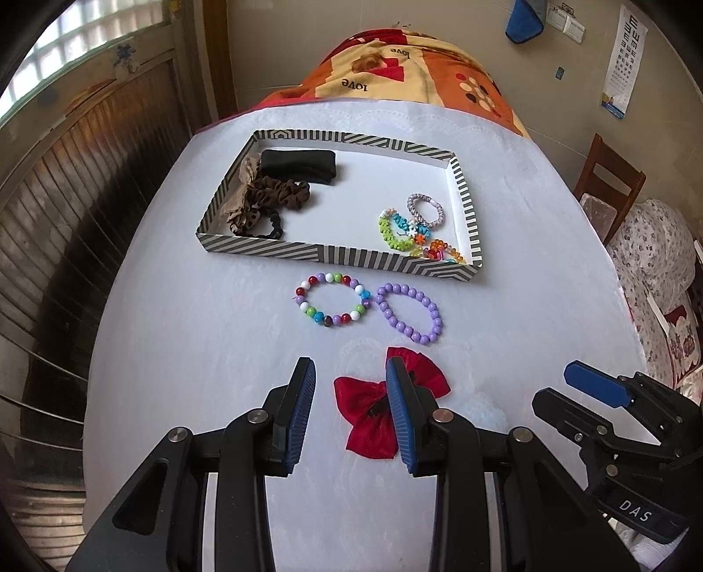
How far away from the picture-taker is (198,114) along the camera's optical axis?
0.540m

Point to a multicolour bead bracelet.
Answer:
(332, 303)

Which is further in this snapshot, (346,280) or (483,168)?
(483,168)

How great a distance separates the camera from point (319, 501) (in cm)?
18.5

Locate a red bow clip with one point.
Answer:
[374, 414]

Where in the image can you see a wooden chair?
(610,185)

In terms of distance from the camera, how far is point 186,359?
235mm

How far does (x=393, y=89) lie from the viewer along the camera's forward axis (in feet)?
1.415

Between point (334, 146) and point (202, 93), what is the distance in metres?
0.518

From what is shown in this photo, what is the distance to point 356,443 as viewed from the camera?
0.205 meters

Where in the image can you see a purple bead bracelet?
(411, 312)

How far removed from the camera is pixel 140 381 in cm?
21.4

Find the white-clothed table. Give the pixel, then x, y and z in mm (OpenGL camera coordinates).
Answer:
(197, 352), at (-156, -58, -240)

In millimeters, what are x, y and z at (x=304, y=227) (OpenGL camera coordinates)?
(-58, 84, -325)

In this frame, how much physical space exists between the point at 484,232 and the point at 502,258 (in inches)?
1.94

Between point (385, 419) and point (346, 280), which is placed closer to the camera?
point (385, 419)

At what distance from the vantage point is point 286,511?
17.6 cm

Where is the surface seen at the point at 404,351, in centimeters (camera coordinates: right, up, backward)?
(5.1, -5.4, -25.2)

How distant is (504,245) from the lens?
34.9 centimetres

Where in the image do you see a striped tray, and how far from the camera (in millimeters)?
(333,258), 291 millimeters

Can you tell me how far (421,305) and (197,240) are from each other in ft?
0.948

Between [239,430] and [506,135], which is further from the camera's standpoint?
[506,135]

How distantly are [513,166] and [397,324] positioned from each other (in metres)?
0.448
